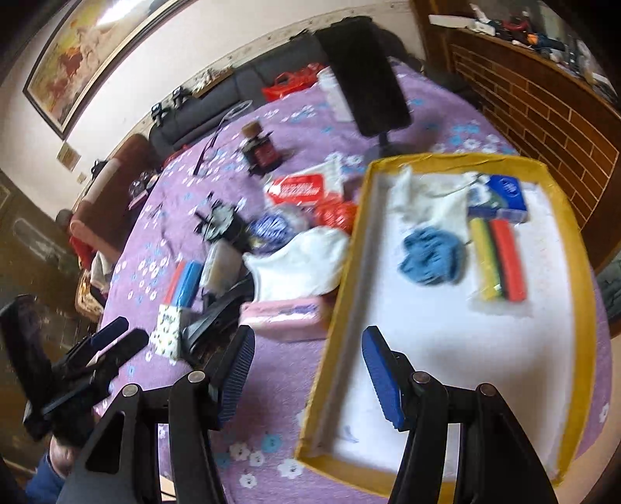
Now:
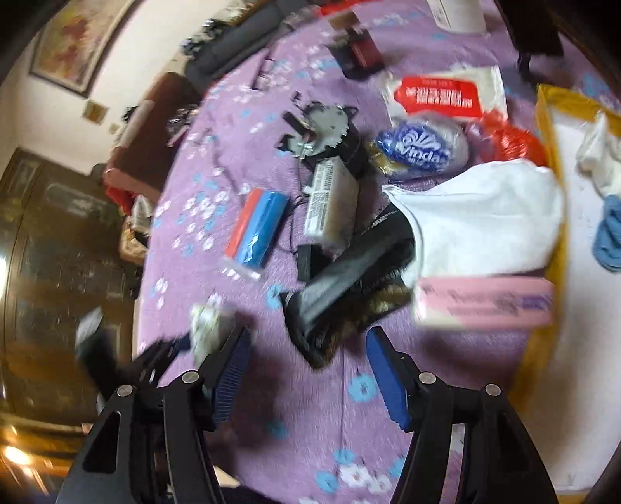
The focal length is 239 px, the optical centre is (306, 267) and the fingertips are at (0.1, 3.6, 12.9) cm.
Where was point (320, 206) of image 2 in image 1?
[208, 270]
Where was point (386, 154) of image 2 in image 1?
[256, 235]
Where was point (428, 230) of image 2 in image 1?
[263, 278]
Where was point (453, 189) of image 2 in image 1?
[276, 253]
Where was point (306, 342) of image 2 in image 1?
[192, 358]
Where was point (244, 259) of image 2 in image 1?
[174, 304]
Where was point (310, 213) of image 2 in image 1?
[203, 274]
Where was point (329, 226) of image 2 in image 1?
[212, 281]
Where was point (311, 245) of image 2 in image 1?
[208, 294]
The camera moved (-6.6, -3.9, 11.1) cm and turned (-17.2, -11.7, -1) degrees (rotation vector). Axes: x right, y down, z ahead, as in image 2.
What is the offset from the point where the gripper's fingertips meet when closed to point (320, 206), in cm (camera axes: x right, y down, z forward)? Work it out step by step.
In image 1: (208, 270)
Lens distortion: too large to triangulate
Estimated depth ≈ 15.5 cm
Right of the camera = (x − centre x) × depth ÷ focal length = (320 − 306) × 15.5 ÷ 239 = 0.9 cm
Down from the camera = (y − centre y) × depth ÷ focal length = (206 − 267) × 15.5 ÷ 239 = -4.0 cm
From the fingertips = (right, down, depth) − fingertips = (0.9, -4.0, 15.5) − (0.1, 3.6, 12.9) = (0.8, -7.6, 2.6) cm
If I closed now, would that point be between the fingertips? no
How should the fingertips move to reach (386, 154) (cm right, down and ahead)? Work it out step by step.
In image 1: (256, 235)
Lens distortion: too large to triangulate
Estimated depth ≈ 15.9 cm
Right of the camera ≈ 6.1 cm
Down from the camera ≈ -8.5 cm
From the fingertips = (right, down, depth) − fingertips = (6.1, -8.5, 15.9) − (0.1, 3.6, 12.9) = (6.0, -12.1, 3.0) cm
If I closed now, would that point be between the fingertips? no
